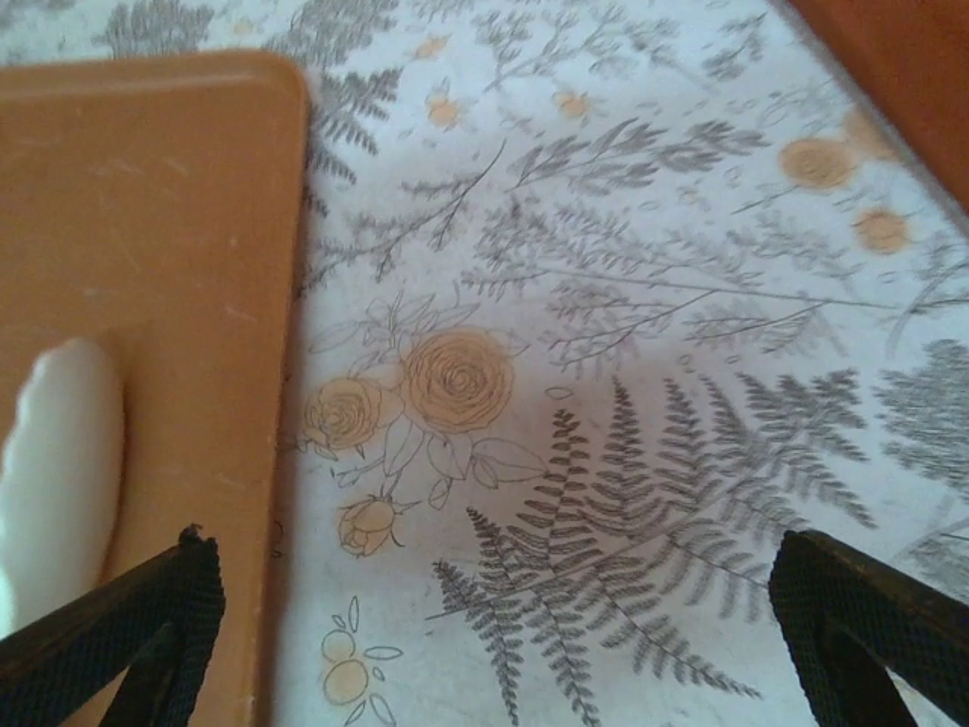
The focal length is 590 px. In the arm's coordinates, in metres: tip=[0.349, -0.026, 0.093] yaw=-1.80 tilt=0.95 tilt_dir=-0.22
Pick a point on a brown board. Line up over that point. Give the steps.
Brown board: at (153, 170)
Where the gripper would land: (505, 614)
Gap right in the picture ≈ -0.145 m
Gap up in the picture ≈ 0.176 m
Picture right, in the arm's axes = (cos(yaw), sin(yaw)) = (cos(-1.80), sin(-1.80)) = (-0.227, -0.974)
Picture up, in the arm's axes = (-sin(yaw), cos(yaw)) = (0.974, -0.227)
Move = gap right × picture right + gap up × picture up = -0.145 × (-0.227, -0.974) + 0.176 × (0.974, -0.227) = (0.204, 0.101) m
Goal = tip + move = (0.349, -0.026) + (0.204, 0.101) = (0.553, 0.075) m
Distance to move = √(0.204² + 0.101²) = 0.228 m
Lined up before moving (within 0.02 m)? 0.228 ≥ 0.02, so no
